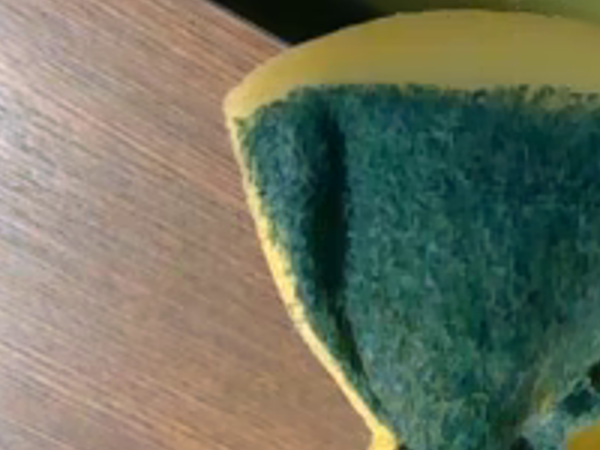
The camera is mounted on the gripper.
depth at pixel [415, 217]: 0.088 m.
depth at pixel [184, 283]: 0.270 m.
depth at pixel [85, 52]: 0.257 m.
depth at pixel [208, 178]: 0.259 m.
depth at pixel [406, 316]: 0.087 m.
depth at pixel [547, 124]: 0.086 m.
